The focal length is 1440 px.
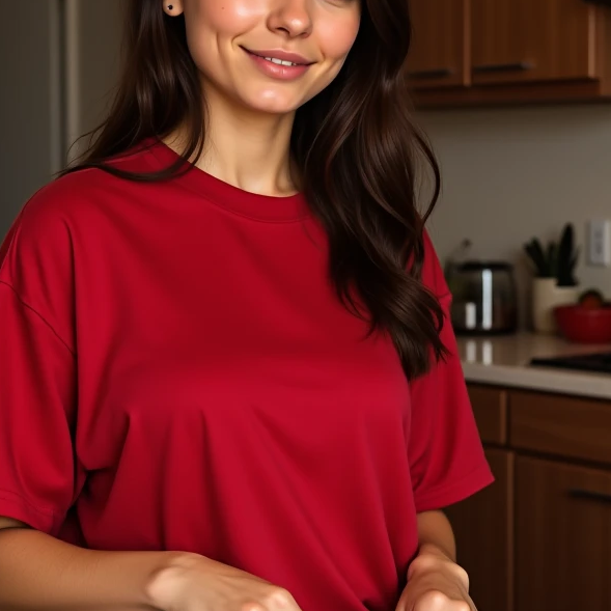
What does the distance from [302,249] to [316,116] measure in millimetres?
196

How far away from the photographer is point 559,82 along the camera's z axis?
10.9 feet

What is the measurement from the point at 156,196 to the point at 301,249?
16cm

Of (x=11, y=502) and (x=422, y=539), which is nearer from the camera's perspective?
(x=11, y=502)

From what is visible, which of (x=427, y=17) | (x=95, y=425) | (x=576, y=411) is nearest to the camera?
(x=95, y=425)

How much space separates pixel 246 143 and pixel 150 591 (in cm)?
53

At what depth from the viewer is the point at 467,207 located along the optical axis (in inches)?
156

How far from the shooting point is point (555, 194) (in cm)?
372

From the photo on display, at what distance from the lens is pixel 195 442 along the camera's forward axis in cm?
128

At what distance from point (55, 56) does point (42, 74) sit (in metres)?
0.09

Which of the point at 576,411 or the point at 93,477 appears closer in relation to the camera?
the point at 93,477

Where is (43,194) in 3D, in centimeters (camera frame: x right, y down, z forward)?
(-25, -11, 136)

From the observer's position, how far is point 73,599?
1212mm

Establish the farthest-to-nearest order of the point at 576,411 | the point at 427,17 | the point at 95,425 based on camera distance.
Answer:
the point at 427,17, the point at 576,411, the point at 95,425

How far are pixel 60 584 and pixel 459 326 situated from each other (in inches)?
101

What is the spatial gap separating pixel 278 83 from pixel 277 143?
0.13 m

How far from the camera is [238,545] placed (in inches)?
51.0

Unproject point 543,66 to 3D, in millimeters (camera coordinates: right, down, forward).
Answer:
(544, -547, 3295)

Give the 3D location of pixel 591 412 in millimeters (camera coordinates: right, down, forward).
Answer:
(572, 213, 2882)

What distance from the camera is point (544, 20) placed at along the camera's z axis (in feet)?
10.8

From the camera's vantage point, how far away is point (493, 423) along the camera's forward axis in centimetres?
310

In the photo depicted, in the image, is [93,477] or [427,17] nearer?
[93,477]

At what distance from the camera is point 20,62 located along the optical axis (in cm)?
476
